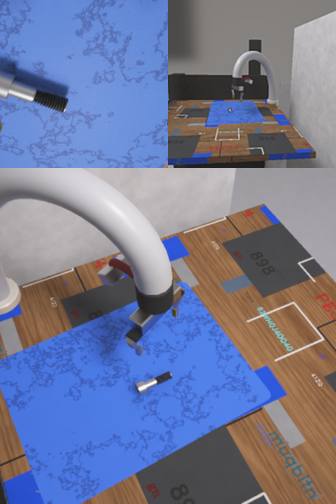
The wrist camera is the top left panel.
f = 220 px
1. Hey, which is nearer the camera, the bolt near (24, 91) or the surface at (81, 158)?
the bolt near (24, 91)
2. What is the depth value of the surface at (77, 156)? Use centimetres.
26.3 cm
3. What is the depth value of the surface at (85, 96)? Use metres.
0.223 m
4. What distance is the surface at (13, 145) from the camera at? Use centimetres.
25.2 cm
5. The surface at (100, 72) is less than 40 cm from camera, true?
yes
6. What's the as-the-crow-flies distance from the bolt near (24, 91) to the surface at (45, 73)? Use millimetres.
27 mm
